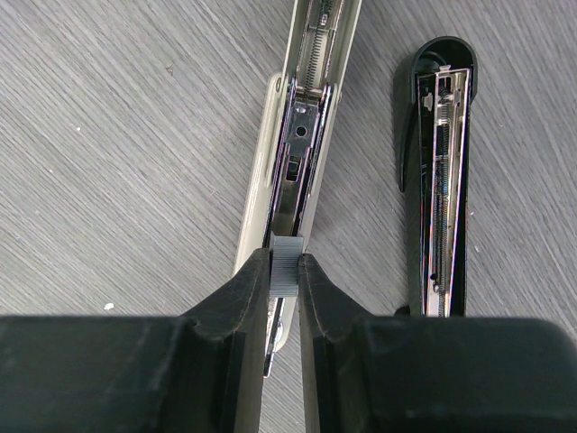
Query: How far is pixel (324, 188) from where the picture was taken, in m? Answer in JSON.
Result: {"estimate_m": 0.177}
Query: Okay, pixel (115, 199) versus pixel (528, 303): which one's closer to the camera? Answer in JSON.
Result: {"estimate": "pixel (115, 199)"}
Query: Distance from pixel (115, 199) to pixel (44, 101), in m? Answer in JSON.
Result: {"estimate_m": 0.053}
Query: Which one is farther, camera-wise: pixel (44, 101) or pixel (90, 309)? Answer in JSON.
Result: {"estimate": "pixel (90, 309)"}
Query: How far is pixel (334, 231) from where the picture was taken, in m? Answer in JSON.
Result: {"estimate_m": 0.185}
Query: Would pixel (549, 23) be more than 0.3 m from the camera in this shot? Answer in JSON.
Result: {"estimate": false}
